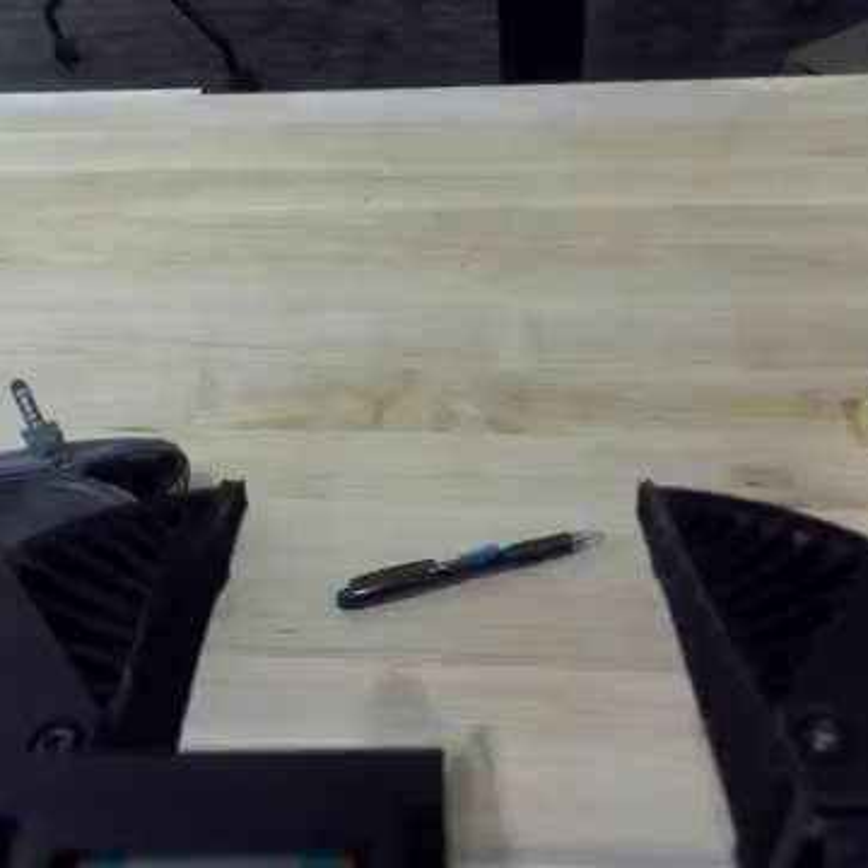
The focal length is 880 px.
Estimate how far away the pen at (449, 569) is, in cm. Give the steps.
Actual size ≈ 14.2 cm
Edge pixels: (337, 598), (596, 533)
Size in the image = √((596 − 337)² + (598 − 533)²) = 267 px
Distance from the camera = focal length × actual size / size in the image = 880 × 14.2 / 267 = 46.8 cm
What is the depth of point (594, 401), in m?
0.52
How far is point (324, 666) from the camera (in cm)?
45.4
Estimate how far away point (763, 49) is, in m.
2.04
